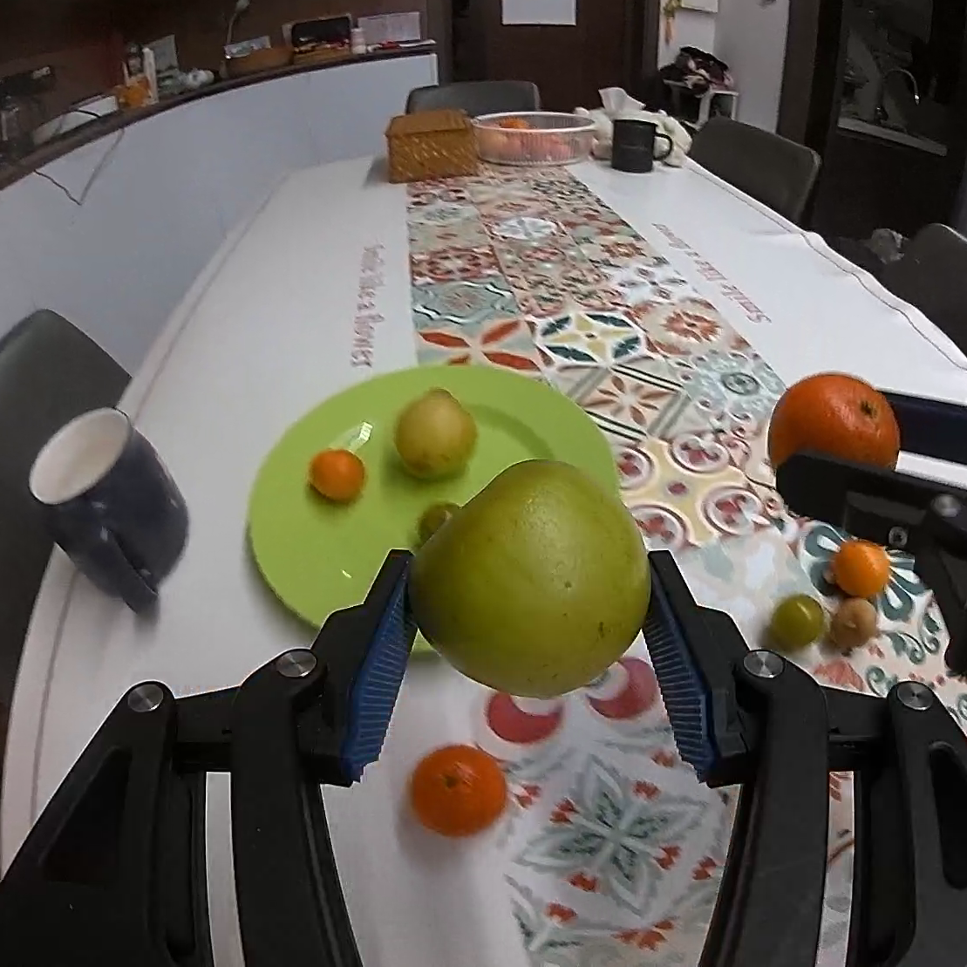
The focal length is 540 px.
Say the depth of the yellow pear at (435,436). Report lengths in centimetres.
30.0 centimetres
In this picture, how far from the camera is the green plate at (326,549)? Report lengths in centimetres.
27.9 centimetres
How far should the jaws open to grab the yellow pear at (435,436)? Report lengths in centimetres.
4.9 centimetres
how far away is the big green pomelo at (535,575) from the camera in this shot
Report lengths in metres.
0.088 metres
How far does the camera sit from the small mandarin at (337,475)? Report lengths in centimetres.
29.6 centimetres
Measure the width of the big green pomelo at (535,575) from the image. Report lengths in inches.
1.7 inches
